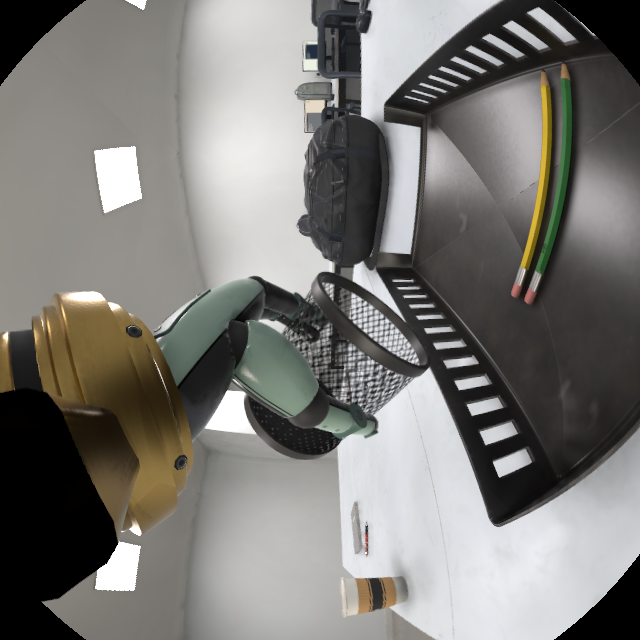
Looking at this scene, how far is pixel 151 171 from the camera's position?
1.767 meters

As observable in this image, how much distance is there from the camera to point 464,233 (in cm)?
20.2

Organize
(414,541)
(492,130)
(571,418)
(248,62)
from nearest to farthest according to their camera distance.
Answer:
(571,418)
(492,130)
(414,541)
(248,62)

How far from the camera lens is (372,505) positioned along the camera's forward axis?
527 millimetres

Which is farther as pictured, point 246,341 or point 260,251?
point 260,251

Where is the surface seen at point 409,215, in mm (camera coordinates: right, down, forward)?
(150, -175, 354)

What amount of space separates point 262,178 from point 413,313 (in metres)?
2.977

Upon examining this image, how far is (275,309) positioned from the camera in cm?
13.6

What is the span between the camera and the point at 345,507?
1.074 metres

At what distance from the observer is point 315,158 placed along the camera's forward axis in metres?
0.461

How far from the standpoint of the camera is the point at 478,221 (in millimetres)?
175

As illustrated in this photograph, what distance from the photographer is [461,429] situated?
0.121 metres

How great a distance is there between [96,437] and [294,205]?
10.217 ft

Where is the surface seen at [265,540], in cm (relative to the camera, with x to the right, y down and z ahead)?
(-73.1, 295.6, 217.4)

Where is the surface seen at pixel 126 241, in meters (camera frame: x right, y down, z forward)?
(-1.812, -0.735, 1.636)

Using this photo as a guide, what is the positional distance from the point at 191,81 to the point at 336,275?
11.995 ft

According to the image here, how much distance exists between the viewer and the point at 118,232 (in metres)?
1.505

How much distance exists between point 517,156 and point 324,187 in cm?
45.4

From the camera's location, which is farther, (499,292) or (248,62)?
(248,62)

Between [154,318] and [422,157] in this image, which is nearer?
[422,157]

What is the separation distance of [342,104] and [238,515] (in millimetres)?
4986

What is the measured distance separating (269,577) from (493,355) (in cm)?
370.6

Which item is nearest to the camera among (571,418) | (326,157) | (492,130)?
(571,418)
